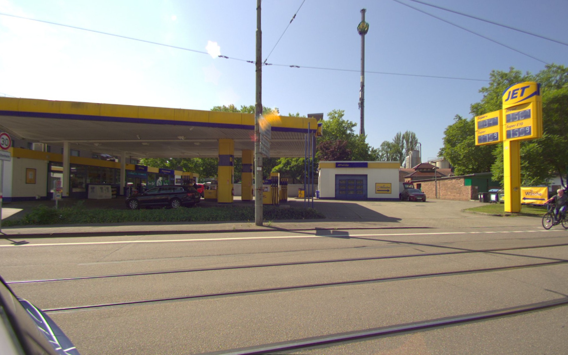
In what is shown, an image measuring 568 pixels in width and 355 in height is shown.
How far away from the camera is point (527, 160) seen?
22134 mm

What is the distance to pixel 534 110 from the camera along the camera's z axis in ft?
57.3

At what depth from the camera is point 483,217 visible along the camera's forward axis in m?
16.4

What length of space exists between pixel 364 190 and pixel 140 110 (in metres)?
26.5

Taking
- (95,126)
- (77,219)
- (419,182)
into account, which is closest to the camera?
(77,219)

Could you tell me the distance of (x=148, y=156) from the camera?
32813 mm

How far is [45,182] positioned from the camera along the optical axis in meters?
21.8

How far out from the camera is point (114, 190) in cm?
2877

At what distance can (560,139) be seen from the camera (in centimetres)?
2178

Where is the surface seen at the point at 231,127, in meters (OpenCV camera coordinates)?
(-2.68, -2.68, 16.53)

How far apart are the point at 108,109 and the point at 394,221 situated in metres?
15.3

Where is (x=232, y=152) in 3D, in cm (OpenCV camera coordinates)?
(-333, -169, 2108)

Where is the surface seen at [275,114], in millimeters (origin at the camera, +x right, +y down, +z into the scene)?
(-249, -3469, 17111)

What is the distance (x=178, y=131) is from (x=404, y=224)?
1384cm

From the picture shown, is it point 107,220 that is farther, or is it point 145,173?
point 145,173

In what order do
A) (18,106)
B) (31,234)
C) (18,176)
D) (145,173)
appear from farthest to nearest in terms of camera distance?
(145,173) → (18,176) → (18,106) → (31,234)

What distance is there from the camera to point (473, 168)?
4865cm

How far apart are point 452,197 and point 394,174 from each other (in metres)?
12.8

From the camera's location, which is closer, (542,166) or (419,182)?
(542,166)

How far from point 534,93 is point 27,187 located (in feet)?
109

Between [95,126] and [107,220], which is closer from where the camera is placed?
[107,220]

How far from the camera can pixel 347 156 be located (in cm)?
4868

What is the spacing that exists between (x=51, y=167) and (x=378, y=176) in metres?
31.4
